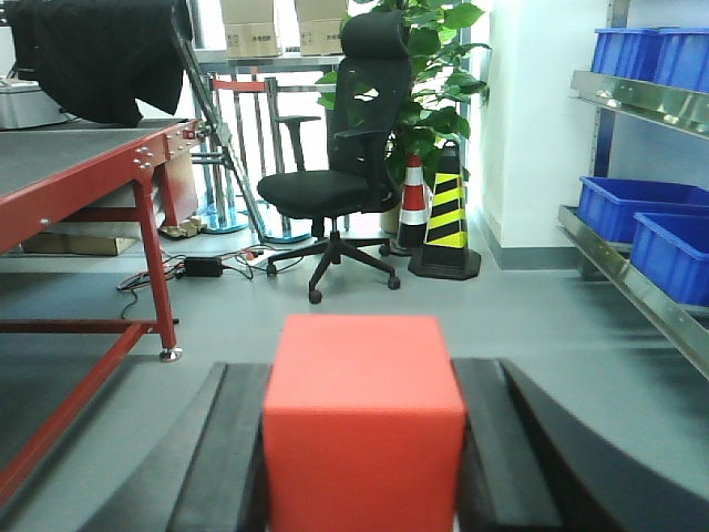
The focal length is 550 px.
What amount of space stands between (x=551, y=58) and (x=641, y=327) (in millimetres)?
1083

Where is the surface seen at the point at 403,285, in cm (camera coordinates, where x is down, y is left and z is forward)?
(17.0, -21.8, 240.4)

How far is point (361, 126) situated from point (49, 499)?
5.870 feet

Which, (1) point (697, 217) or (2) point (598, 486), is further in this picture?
(1) point (697, 217)

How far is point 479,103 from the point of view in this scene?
2.911 meters

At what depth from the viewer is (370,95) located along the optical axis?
253.3 cm

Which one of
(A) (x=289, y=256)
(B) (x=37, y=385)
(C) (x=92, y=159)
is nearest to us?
(C) (x=92, y=159)

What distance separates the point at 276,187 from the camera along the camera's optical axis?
2.346 metres

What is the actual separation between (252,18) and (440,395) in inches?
114.22

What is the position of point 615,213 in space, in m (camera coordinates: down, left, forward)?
(-0.112, -0.869, 1.831)

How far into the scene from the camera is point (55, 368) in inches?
75.34

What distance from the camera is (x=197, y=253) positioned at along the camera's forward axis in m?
2.863

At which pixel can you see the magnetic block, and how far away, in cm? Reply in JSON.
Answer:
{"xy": [363, 422], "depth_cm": 8.2}

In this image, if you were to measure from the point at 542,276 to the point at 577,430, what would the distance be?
2467mm

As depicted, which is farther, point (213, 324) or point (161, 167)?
point (213, 324)

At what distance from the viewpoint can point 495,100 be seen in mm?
2547

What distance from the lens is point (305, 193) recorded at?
7.309 feet

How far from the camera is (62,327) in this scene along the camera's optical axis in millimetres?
1912
